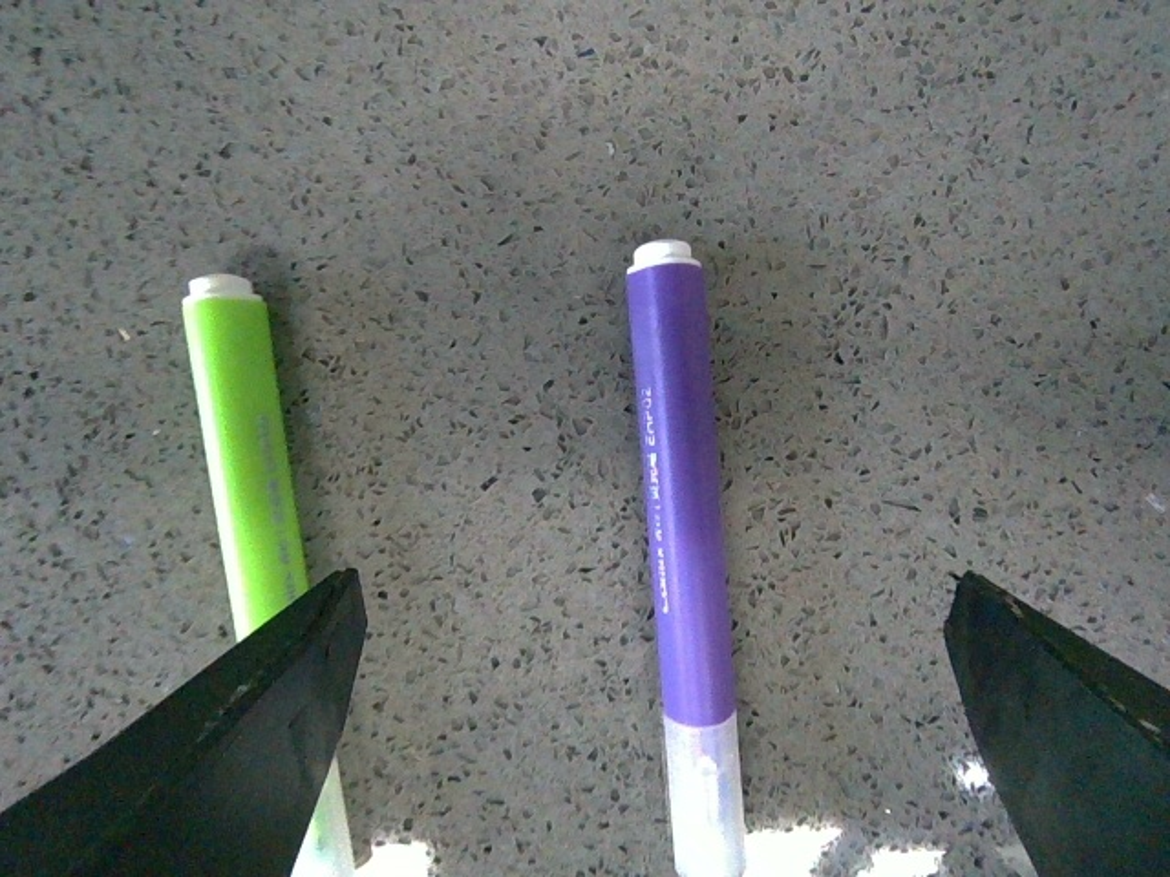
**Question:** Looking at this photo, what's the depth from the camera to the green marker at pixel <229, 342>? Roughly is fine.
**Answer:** 14 cm

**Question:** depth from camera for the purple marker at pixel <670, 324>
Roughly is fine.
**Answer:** 14 cm

